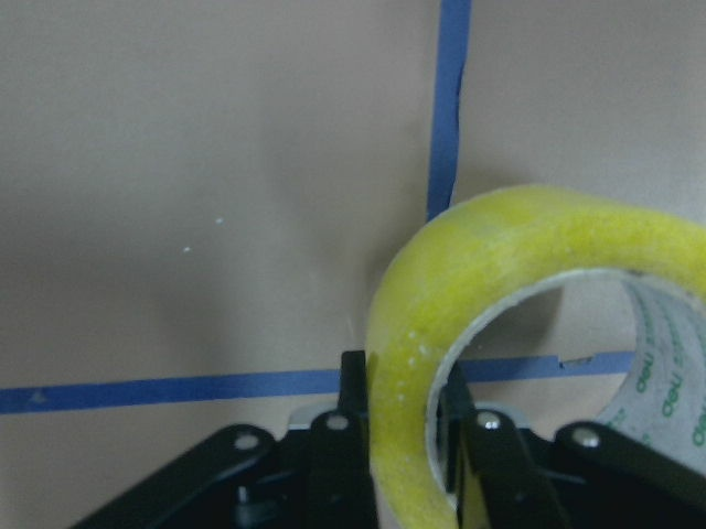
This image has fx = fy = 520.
(1) How long would a straight line from pixel 474,343 to pixel 427,24 be, in inches?
Solution: Approximately 4.5 inches.
(2) depth of pixel 232,467
[inches]
Solution: Approximately 3.9 inches.
(3) depth of pixel 427,24
[inches]
Solution: Approximately 6.4 inches.
(4) What distance is pixel 372,247 from the camera at, in inches?
Solution: Approximately 7.1 inches.
(5) Is pixel 684,485 set back farther from the camera than pixel 474,343? Write 1 for yes and 0 for no.
Solution: 0
(6) is pixel 337,460 further away than 8 inches from cam
Write 1 for yes and 0 for no.
Solution: 0
(7) Are the camera and pixel 327,355 separated by more than 4.6 inches? Write 1 for yes and 0 for no.
Solution: 1
(8) Report the point-to-point distance between pixel 337,460 and pixel 232,467. [inches]
Solution: Approximately 0.8 inches.
